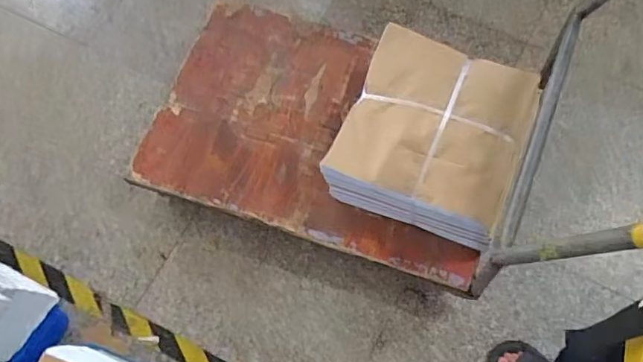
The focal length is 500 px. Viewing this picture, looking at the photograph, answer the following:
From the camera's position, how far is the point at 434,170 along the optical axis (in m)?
1.08

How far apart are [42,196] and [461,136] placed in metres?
1.25

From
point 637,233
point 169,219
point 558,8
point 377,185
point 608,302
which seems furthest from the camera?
point 558,8

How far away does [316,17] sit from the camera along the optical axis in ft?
6.21

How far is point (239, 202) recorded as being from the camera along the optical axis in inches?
53.18

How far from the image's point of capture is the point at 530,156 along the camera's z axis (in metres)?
0.92

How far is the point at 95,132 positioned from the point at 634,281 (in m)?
1.64

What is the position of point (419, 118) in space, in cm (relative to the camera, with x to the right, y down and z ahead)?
(23.1, -14.2, 116.3)

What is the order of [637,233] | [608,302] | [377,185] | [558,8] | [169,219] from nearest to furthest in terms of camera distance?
1. [637,233]
2. [377,185]
3. [608,302]
4. [169,219]
5. [558,8]

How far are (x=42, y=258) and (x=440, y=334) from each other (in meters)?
1.13

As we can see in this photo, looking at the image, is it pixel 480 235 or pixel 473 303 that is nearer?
pixel 480 235

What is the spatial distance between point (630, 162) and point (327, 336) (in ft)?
3.40

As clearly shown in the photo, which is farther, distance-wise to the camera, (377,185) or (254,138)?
(254,138)

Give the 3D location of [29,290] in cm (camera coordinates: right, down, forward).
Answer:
(-66.9, 26.3, 128.2)

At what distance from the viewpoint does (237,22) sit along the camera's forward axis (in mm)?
1593

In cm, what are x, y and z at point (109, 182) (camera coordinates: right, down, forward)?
(-61.2, 1.3, 161.9)

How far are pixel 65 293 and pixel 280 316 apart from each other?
0.59 meters

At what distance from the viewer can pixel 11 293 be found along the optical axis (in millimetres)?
1232

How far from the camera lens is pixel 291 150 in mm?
1419

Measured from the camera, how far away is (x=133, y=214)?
1568 mm

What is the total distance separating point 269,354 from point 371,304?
30.1 cm

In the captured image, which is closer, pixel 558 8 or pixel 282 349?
pixel 282 349

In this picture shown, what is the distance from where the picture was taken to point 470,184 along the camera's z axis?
107.2cm
